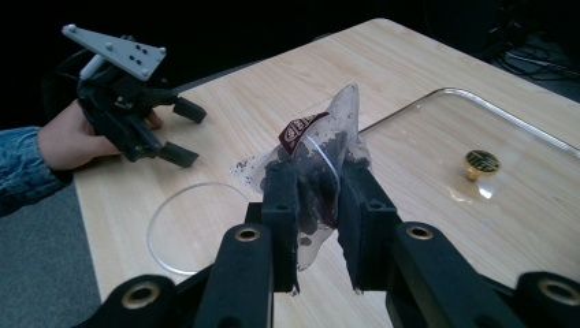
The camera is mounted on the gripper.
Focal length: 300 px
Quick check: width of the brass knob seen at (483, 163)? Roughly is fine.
3 cm
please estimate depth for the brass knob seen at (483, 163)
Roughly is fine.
30 cm
